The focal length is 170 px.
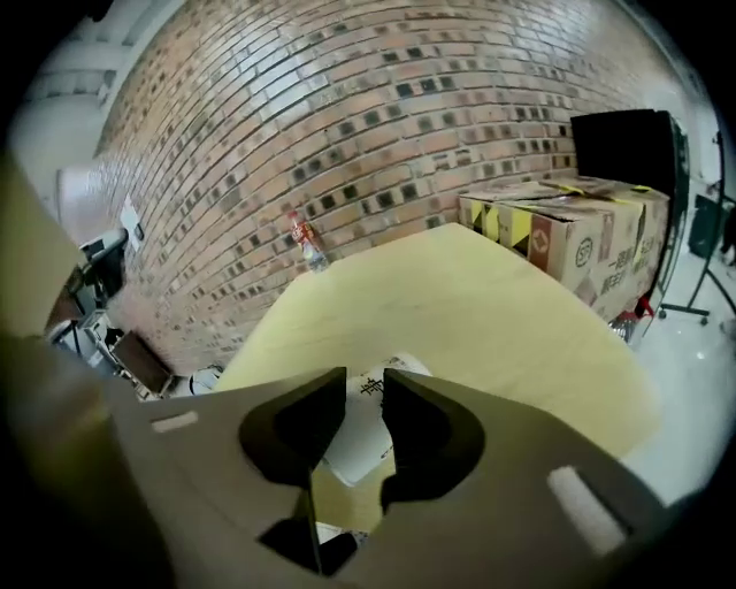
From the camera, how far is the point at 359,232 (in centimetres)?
52.8

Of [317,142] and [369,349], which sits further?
[317,142]

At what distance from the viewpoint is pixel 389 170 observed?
428 mm

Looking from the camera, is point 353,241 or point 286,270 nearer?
point 353,241

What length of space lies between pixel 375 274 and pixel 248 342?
1.056 ft

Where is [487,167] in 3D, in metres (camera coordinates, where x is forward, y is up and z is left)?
(0.391, 0.360, -0.356)

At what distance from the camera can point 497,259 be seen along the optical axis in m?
0.25

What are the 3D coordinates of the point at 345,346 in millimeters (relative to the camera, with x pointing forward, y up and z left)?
(222, -78, 29)

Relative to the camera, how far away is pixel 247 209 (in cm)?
49.4

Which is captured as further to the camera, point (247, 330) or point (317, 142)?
point (247, 330)

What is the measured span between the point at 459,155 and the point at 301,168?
456 millimetres

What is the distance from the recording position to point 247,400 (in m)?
0.06

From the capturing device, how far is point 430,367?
0.504 feet

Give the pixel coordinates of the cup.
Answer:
(359, 429)

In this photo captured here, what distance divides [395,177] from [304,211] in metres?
0.29

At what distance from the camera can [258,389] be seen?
0.07m

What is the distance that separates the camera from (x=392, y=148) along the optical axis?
15.58 inches

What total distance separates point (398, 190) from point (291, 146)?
0.34 m
